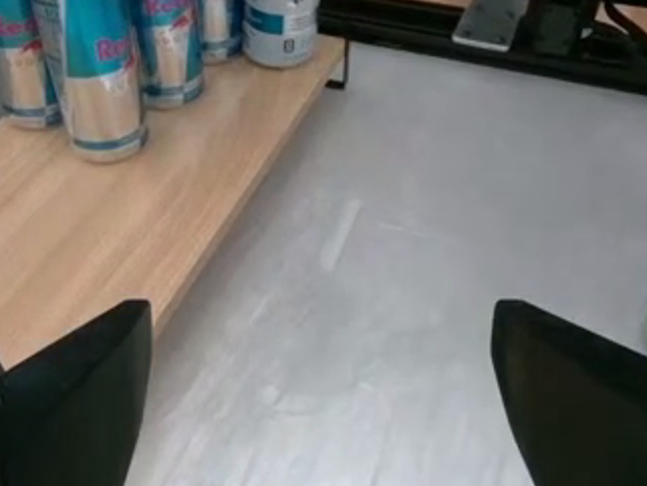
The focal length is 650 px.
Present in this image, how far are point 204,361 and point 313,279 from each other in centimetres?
8.7

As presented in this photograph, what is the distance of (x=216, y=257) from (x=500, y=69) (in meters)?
0.325

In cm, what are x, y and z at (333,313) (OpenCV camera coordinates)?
(0.5, 4.1, 38.6)

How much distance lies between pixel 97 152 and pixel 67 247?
76mm

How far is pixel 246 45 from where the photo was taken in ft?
1.604

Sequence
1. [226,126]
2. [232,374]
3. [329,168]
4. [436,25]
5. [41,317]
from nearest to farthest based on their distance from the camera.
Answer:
[41,317], [232,374], [226,126], [329,168], [436,25]

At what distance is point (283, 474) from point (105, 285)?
0.421 ft

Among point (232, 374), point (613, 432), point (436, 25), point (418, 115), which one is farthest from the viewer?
point (436, 25)

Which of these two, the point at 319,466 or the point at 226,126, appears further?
the point at 226,126

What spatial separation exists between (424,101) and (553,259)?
18.4cm

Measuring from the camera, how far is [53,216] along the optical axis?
14.16 inches

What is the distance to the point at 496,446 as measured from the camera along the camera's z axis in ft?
1.097

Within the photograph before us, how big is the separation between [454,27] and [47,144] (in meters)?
0.393

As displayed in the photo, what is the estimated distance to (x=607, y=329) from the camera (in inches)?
15.31

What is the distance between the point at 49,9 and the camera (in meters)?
0.337

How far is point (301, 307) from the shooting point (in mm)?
388

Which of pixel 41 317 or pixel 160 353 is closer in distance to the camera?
pixel 41 317

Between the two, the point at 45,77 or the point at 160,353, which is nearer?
the point at 160,353

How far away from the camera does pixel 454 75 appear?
1.892ft

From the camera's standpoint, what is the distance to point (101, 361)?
3.14 inches

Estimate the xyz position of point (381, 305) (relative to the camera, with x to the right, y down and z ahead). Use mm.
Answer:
(33, 36, 392)

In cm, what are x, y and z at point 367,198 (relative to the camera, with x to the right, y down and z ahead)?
(2.9, -3.1, 45.8)

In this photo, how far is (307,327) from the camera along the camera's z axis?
0.378m
